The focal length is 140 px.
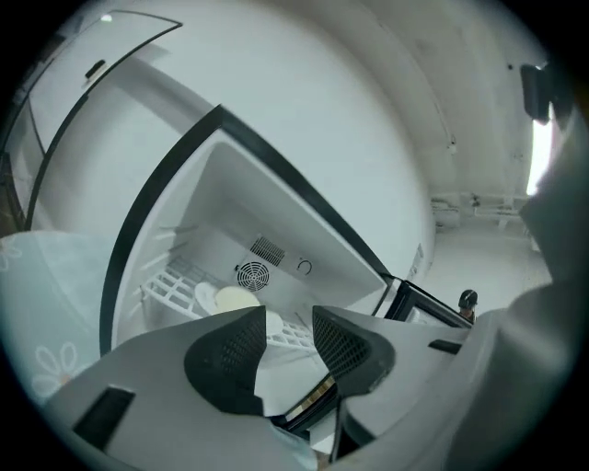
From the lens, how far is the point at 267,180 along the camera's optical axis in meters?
0.134

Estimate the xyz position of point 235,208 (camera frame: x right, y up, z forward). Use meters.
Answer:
(-0.138, 0.063, 0.302)

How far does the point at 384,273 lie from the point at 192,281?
13.99 inches

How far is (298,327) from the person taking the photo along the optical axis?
303 mm

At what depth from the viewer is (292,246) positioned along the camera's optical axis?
370 mm

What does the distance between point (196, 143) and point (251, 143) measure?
0.051 m

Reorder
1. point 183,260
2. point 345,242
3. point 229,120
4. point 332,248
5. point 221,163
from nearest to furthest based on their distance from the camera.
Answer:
point 229,120 → point 221,163 → point 345,242 → point 332,248 → point 183,260

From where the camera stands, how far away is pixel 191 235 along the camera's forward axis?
253 mm

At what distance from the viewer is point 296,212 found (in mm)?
161

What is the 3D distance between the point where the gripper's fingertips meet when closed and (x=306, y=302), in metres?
0.302

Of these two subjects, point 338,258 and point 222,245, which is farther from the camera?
point 222,245

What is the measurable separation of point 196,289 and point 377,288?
328mm

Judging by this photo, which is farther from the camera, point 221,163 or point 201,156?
point 221,163

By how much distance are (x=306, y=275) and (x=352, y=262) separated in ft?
0.669

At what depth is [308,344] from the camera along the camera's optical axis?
245 mm

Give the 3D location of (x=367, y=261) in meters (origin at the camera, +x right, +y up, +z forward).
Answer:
(0.113, -0.041, 0.200)

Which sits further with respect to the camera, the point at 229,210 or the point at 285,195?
the point at 229,210

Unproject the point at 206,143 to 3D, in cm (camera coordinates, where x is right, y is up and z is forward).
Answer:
(-8.0, 8.3, 10.0)

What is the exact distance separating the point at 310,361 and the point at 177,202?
38.4cm

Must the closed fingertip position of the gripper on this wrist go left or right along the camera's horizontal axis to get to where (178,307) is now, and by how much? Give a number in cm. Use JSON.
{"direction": "left", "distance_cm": 15.8}

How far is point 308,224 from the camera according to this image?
176 millimetres

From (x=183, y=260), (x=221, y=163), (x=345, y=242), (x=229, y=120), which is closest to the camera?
(x=229, y=120)

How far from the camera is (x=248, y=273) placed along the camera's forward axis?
0.323 meters

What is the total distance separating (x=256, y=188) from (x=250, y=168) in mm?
33

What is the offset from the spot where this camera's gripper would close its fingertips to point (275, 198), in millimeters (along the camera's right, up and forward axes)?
(-30, 97, 47)

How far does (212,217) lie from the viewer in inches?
11.15

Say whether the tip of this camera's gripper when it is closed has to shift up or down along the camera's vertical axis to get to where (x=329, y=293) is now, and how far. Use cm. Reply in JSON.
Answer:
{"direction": "down", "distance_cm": 9.6}
